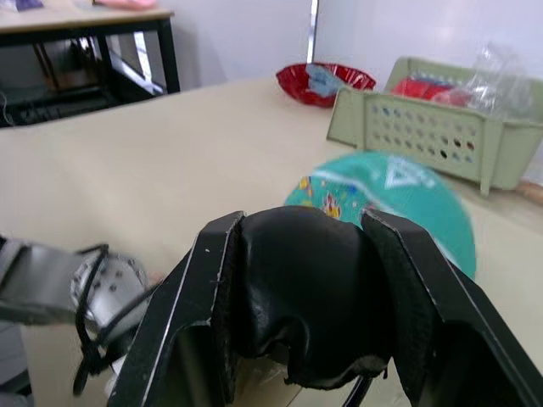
Question: How much is the distance from the spot at (214, 264) to the ball located at (386, 199)?
Answer: 21.4 centimetres

Question: Say how far the black T-handle located at (305, 297) is from the spot at (523, 107).
Answer: 55.2 centimetres

Question: What is the distance between the camera and the black T-handle located at (305, 297)?
Answer: 6.8 centimetres

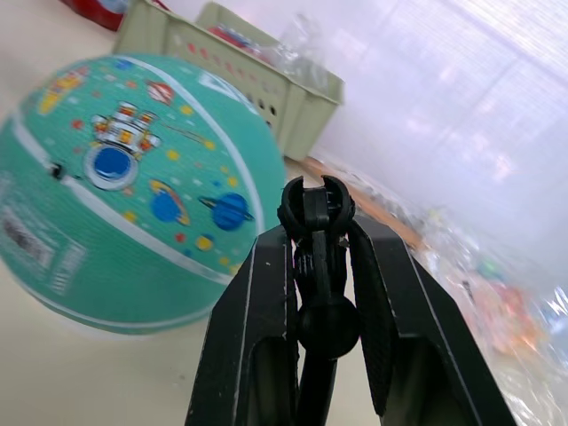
Question: How much is the distance from the spot at (159, 244) to the ball located at (116, 186)?
Answer: 3.1 centimetres

Question: Say how far the spot at (95, 244) is from the spot at (323, 229).
Answer: 11.0 centimetres

Question: What is the distance between the camera and the ball located at (116, 186)?
Answer: 14.8 centimetres

